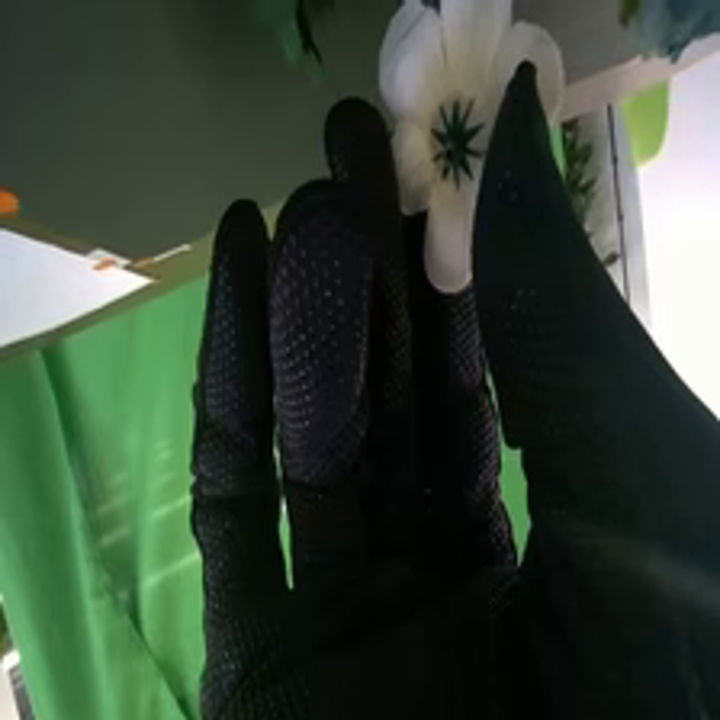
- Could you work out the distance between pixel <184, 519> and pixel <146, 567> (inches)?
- Approx. 5.9 inches
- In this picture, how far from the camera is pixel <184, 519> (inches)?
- Approx. 46.1 inches
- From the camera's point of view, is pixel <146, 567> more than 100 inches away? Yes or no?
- No
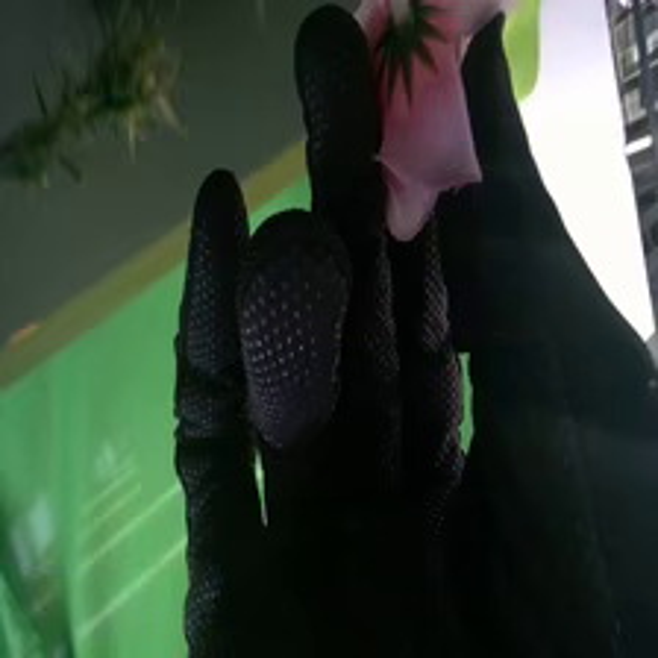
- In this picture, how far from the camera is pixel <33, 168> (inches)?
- Approx. 2.8 inches
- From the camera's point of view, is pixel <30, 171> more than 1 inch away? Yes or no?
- Yes
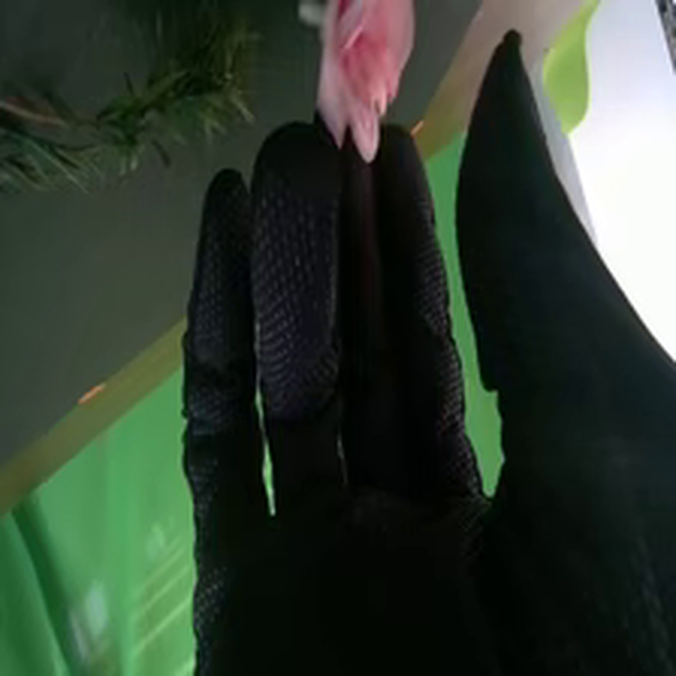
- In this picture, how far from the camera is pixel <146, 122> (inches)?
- Approx. 2.9 inches
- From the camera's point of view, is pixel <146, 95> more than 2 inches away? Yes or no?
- Yes
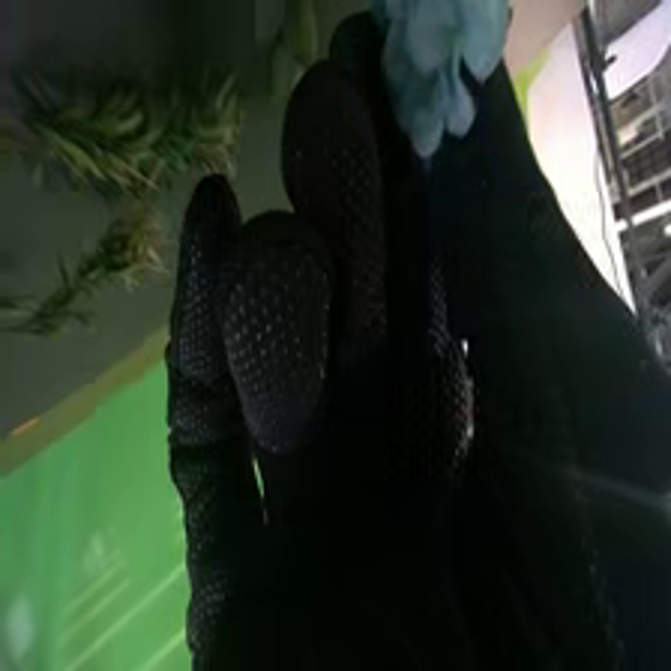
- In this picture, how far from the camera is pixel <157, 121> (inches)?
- Approx. 3.8 inches
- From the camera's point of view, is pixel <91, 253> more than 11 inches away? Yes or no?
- No
